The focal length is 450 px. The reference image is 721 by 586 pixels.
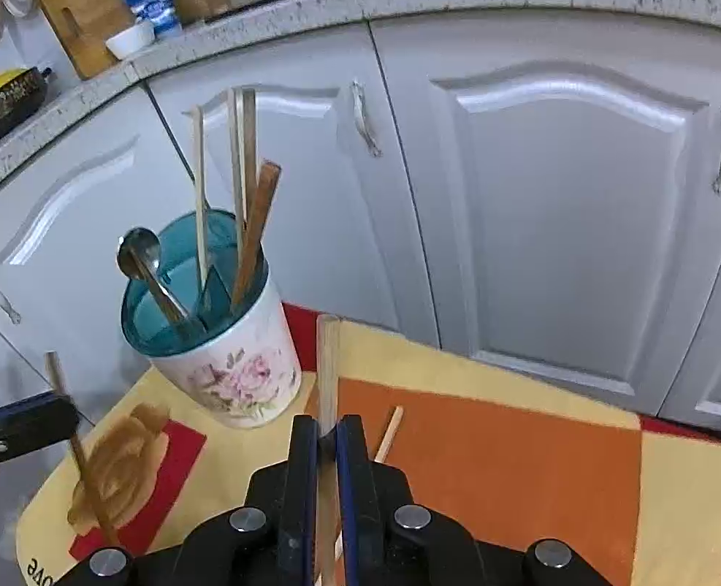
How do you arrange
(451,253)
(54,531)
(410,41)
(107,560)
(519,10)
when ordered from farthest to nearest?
(451,253) > (410,41) > (519,10) > (54,531) > (107,560)

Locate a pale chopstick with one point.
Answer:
(328, 374)

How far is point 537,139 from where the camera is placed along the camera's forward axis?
47.6 cm

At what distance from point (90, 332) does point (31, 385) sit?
144 millimetres

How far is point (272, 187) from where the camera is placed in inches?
9.34

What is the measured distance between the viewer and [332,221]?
74.5cm

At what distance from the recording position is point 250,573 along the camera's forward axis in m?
0.067

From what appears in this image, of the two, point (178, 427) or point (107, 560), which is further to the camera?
point (178, 427)

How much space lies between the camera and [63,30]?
0.681m

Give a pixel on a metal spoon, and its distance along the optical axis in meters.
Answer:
(144, 257), 0.325 meters

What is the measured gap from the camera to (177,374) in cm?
28.8

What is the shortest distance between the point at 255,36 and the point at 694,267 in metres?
0.642

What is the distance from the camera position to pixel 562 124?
0.446 meters

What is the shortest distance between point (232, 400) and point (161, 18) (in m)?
0.923

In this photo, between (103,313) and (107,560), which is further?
(103,313)

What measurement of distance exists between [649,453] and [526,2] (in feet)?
1.313

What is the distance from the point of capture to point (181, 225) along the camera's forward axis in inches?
13.45

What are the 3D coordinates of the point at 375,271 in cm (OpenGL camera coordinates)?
(2.6, 3.8, -79.1)

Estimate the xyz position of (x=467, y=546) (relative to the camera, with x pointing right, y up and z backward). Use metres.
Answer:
(0.020, -0.045, -0.070)
